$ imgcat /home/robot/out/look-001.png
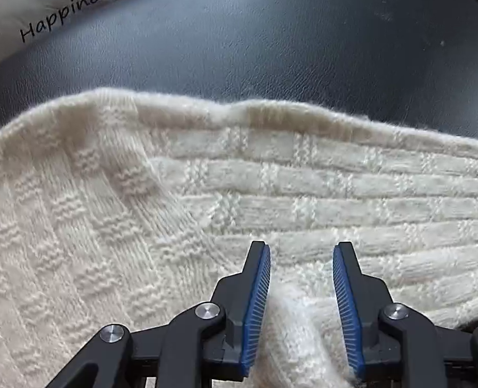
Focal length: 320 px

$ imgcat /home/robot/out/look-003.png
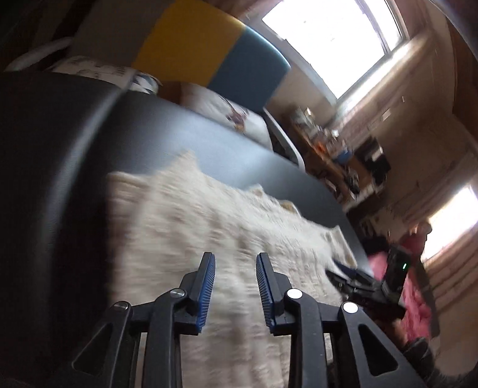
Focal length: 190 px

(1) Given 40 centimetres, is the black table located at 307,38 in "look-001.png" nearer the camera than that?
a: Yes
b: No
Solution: a
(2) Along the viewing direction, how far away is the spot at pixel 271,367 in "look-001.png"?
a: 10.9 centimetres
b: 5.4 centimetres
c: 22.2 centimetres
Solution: a
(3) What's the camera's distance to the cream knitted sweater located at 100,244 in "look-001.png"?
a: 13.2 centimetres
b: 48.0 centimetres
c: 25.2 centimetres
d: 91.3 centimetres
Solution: a
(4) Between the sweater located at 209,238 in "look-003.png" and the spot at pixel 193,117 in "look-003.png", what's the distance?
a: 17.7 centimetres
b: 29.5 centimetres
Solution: b
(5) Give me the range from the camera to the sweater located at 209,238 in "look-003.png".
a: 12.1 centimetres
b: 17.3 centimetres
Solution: b
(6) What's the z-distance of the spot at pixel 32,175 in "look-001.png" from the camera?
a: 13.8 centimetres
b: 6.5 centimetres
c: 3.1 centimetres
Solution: a
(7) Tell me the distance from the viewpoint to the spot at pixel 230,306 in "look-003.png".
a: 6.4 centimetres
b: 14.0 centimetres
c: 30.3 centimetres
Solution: b
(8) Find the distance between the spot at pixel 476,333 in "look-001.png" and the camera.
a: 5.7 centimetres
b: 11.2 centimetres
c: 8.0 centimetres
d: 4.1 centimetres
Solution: a
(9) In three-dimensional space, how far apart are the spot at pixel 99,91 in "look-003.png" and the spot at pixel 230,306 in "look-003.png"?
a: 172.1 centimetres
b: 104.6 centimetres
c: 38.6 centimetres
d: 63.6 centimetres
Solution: c
